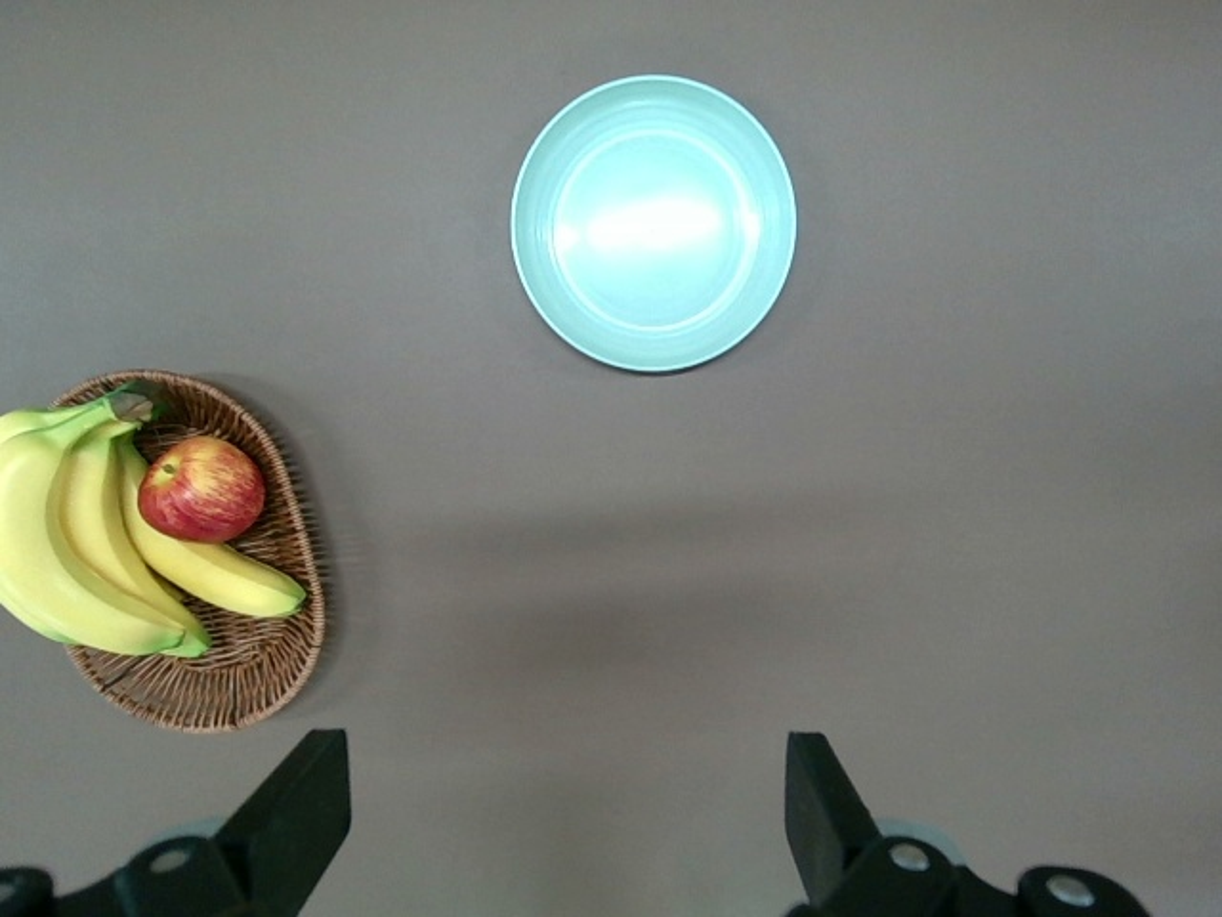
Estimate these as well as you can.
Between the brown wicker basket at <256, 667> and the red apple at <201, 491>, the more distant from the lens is the brown wicker basket.
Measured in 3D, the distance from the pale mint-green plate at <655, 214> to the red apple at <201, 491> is 366 mm.
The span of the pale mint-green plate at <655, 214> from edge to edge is 196 mm.
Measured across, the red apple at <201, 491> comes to 73 mm.
